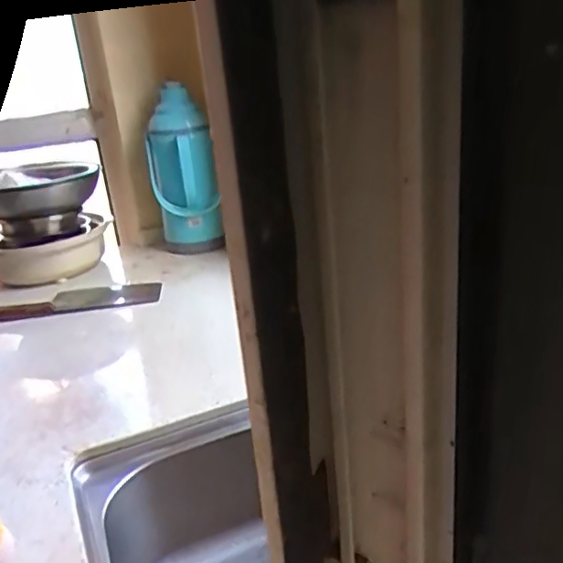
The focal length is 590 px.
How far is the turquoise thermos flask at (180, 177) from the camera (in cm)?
134.5
